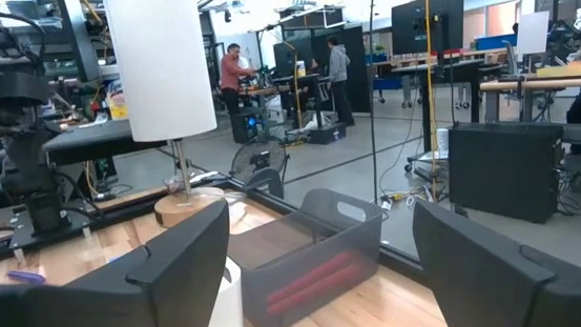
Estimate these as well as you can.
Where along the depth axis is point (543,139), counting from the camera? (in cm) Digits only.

192.4

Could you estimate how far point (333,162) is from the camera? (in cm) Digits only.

370.6

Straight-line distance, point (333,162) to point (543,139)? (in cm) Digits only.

204.0

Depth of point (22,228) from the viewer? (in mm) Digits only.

676

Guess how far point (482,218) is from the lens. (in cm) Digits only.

220.3

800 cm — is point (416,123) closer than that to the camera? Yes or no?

yes

